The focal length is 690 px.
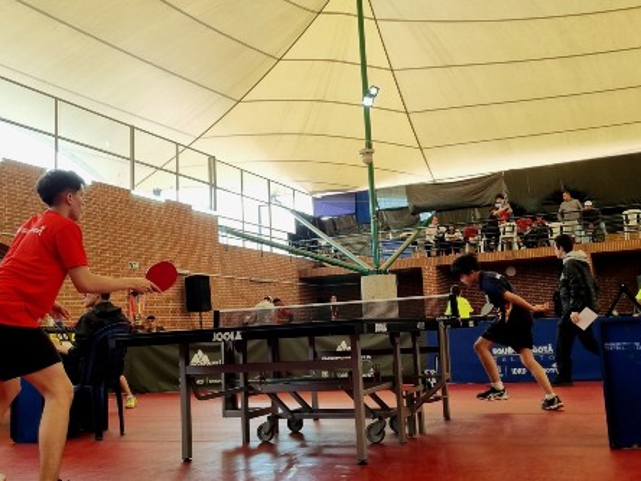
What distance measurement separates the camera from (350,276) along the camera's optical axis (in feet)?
76.8

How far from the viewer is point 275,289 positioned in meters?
21.2

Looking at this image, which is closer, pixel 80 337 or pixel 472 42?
pixel 80 337

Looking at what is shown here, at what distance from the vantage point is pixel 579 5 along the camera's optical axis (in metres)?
13.1

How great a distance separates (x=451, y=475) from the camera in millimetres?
3950

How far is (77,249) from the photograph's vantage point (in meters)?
3.55

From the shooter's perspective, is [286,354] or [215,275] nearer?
[286,354]

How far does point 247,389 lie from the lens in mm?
5467

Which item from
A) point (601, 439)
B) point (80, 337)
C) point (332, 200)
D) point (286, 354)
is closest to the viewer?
point (601, 439)

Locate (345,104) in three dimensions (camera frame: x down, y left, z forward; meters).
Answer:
(-3.53, -0.65, 17.88)

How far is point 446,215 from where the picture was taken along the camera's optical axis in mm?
22534

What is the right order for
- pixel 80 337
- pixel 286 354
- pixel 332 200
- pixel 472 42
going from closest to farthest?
pixel 80 337
pixel 286 354
pixel 472 42
pixel 332 200

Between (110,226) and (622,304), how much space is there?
14.1 metres

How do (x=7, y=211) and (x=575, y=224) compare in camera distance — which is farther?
(x=575, y=224)

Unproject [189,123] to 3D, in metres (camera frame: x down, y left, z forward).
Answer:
(-2.87, 3.21, 16.77)

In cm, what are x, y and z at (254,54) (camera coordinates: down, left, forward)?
(-414, 146, 1523)

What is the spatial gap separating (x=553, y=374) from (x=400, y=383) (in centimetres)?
647

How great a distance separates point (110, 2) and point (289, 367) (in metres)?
9.42

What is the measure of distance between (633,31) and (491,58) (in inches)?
109

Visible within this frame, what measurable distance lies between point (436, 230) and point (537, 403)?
43.6 ft

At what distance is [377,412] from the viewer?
5192mm

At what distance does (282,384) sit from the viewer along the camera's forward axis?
17.3 feet

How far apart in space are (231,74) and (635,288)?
41.9 feet
